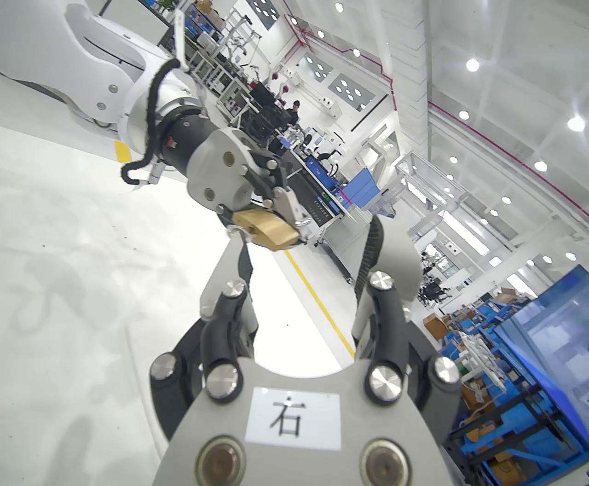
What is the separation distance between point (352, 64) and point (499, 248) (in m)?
6.275

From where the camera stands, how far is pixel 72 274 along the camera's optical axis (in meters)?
0.241

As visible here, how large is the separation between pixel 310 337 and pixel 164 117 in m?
0.471

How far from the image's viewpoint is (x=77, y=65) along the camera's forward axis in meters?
0.157

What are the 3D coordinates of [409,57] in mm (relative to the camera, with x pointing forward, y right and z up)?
(3926, 2112, 3302)

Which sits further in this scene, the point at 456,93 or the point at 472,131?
the point at 472,131

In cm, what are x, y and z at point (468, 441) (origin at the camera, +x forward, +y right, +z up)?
(178.7, 155.1, -189.1)

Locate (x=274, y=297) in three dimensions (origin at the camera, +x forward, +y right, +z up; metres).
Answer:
(0.494, -0.050, -0.145)

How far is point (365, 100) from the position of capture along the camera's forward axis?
5.967m

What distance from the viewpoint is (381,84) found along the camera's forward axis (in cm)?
574.9

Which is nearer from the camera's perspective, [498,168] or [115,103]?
[115,103]

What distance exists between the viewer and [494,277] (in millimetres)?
5295

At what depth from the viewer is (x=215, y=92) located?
5.384 m

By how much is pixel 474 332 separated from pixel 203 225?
5.501 meters

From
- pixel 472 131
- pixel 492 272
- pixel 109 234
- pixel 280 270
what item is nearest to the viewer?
pixel 109 234

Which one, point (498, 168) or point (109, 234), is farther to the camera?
point (498, 168)

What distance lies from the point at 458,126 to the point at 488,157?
3.100 ft

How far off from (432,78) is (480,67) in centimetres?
113.6

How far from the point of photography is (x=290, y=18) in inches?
219.50

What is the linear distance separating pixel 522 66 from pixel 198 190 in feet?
15.707

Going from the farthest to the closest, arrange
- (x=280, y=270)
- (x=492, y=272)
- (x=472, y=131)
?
(x=492, y=272) > (x=472, y=131) > (x=280, y=270)

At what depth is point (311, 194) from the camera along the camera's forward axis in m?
3.448

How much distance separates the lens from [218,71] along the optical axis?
5.116 metres
